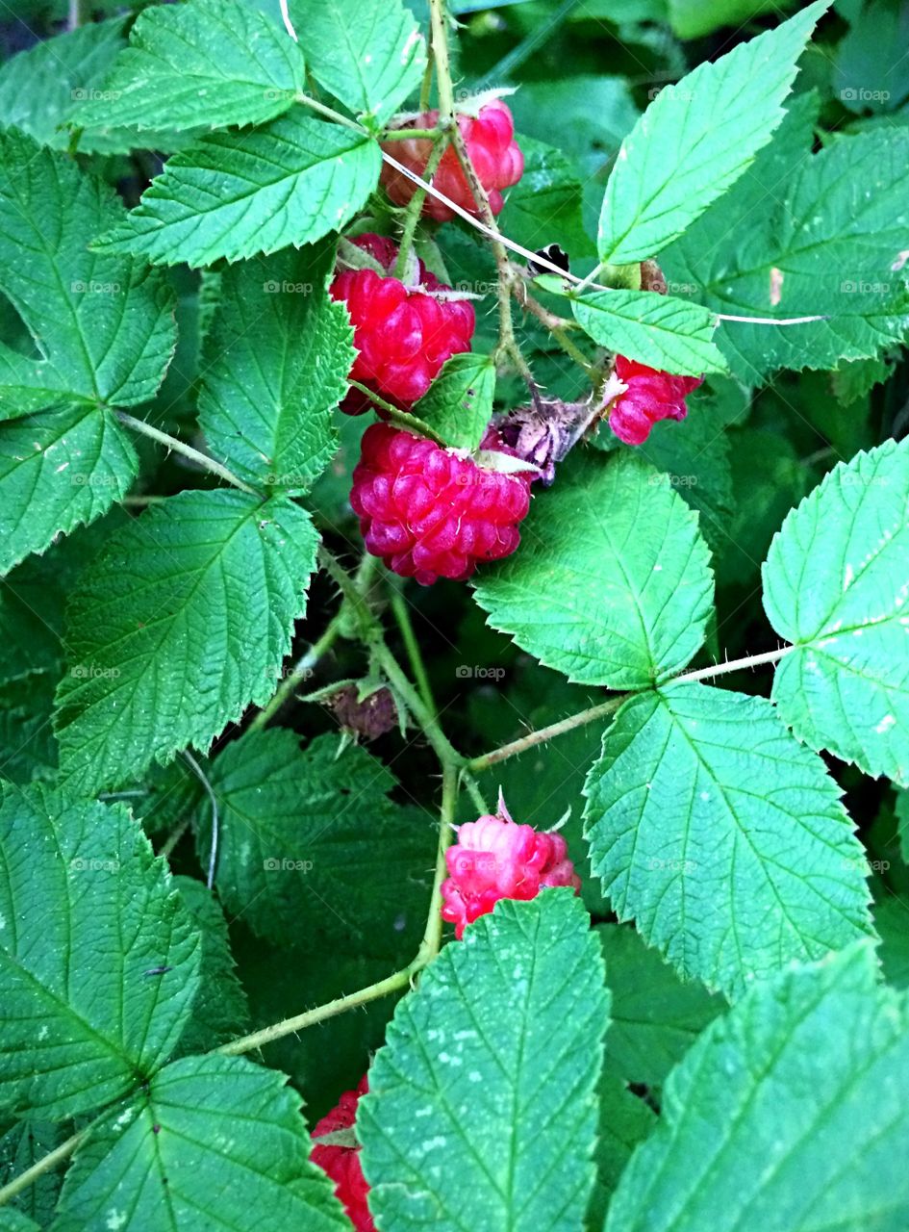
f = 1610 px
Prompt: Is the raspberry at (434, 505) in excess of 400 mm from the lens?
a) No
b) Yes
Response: a) No

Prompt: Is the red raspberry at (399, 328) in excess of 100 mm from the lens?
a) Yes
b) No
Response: a) Yes

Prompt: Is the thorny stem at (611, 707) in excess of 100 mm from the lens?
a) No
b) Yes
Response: b) Yes

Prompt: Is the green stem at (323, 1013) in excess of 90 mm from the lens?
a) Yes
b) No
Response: a) Yes

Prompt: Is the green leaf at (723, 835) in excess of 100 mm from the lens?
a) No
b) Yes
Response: b) Yes

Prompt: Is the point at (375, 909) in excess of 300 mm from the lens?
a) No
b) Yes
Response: a) No

